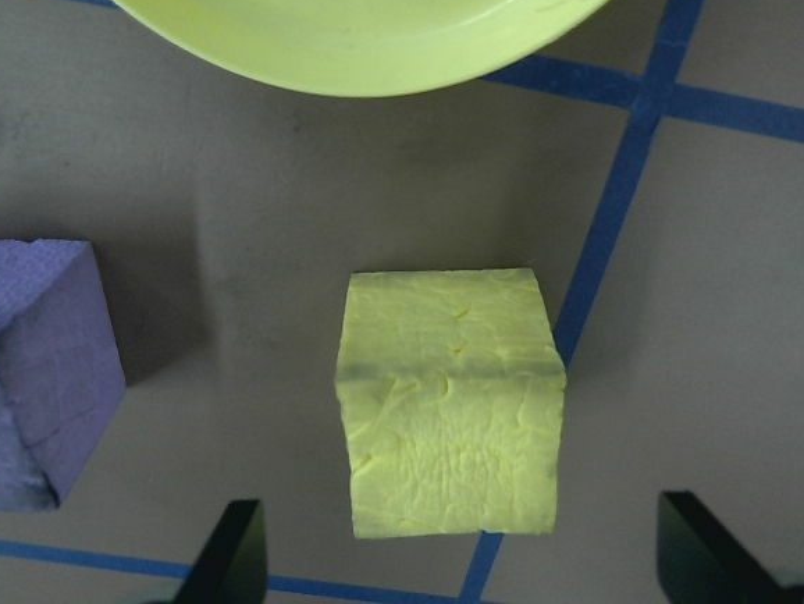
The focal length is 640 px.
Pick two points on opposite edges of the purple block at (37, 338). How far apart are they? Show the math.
Real size ≈ 8.0 cm
Opposite edges: (14, 241), (73, 484)
Size in the image = √((73 - 14)² + (484 - 241)²) = 250 px
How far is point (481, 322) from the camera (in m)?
0.190
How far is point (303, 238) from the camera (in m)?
0.213
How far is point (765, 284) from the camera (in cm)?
22.1
